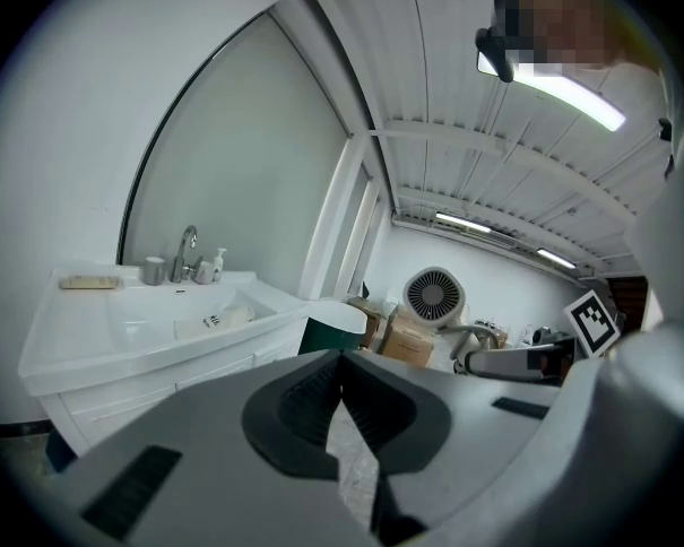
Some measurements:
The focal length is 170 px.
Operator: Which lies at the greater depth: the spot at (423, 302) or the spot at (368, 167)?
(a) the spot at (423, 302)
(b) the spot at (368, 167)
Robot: b
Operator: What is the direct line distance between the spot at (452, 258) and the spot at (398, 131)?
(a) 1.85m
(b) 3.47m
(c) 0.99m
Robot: b
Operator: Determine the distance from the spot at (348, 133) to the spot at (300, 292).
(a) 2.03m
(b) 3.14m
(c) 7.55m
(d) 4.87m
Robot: a
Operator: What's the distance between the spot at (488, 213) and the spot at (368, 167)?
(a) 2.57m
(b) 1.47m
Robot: a
